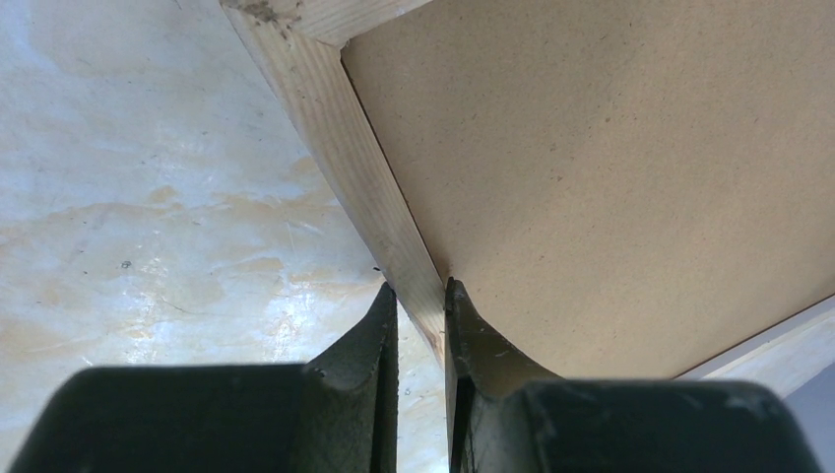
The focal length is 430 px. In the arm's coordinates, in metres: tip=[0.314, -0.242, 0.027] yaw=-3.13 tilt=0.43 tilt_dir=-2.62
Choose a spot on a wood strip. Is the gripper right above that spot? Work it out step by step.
Wood strip: pixel (354, 148)
Spot straight below the gripper: (418, 279)
Gap right in the image ≈ -0.017 m
Gap up in the image ≈ 0.054 m
Image right, in the arm's axes = (cos(yaw), sin(yaw)) = (cos(-3.13), sin(-3.13)) = (-1.000, -0.012)
Image up, in the arm's axes = (-sin(yaw), cos(yaw)) = (0.012, -1.000)
Move = gap right × image right + gap up × image up = -0.017 × (-1.000, -0.012) + 0.054 × (0.012, -1.000) = (0.018, -0.054) m
Target = tip + move = (0.314, -0.242) + (0.018, -0.054) = (0.332, -0.296) m
Distance to move = √(0.018² + (-0.054)²) = 0.057 m
Lined up (within 0.02 m)? 0.057 ≥ 0.02, so no
